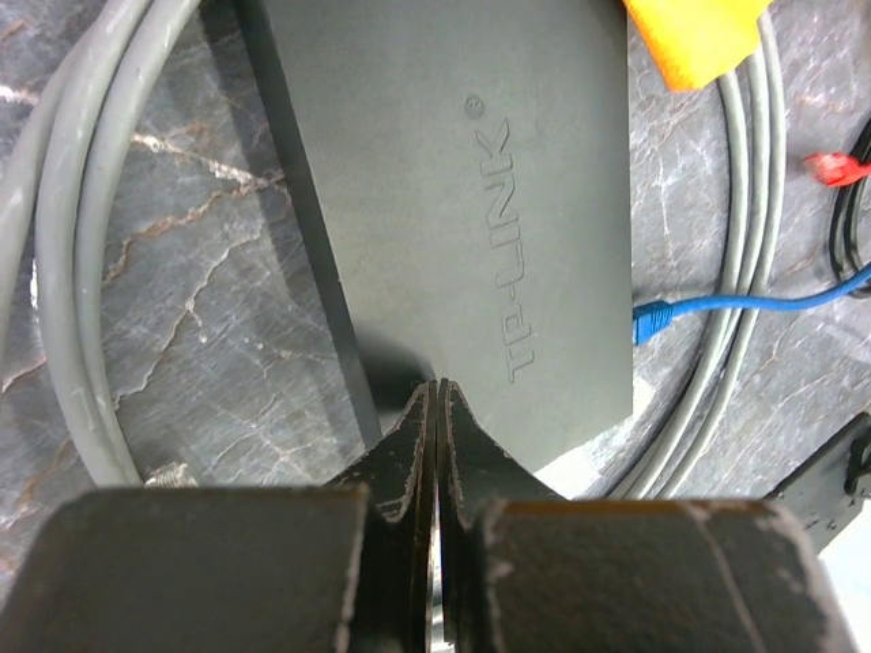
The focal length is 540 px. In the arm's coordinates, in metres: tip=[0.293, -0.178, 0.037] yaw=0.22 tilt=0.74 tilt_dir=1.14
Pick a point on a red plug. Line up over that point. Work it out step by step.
Red plug: at (836, 169)
Going straight down, the gripper lands at: (428, 388)
Gap right in the image ~ 0.226 m
Gap up in the image ~ 0.058 m
Image right, in the arm's axes = (cos(yaw), sin(yaw)) = (cos(0.22), sin(0.22)) = (0.976, 0.218)
Image up, in the arm's axes = (-sin(yaw), cos(yaw)) = (-0.218, 0.976)
Move = gap right * image right + gap up * image up = 0.226 * (0.976, 0.218) + 0.058 * (-0.218, 0.976) = (0.208, 0.106) m
Goal = tip + move = (0.293, -0.178) + (0.208, 0.106) = (0.501, -0.072) m
Distance to move = sqrt(0.208**2 + 0.106**2) = 0.233 m
Lined up before moving (within 0.02 m)? 0.233 >= 0.02, so no
